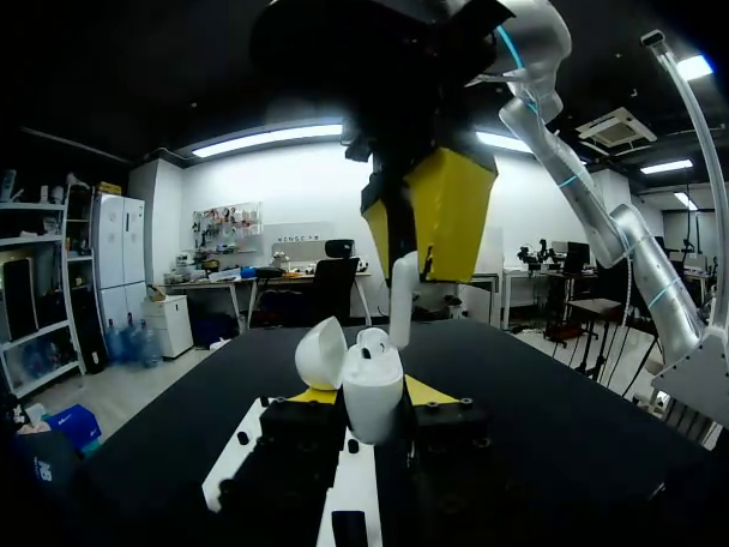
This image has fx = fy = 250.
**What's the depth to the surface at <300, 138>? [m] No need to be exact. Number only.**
3.0

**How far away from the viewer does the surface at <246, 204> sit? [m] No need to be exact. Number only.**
3.1

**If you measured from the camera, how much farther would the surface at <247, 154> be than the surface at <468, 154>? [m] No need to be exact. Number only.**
3.0

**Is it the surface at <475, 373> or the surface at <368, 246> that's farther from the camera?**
surface at <368, 246>

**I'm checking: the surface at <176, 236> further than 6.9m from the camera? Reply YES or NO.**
NO.

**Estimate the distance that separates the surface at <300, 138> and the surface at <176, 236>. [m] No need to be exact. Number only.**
2.3

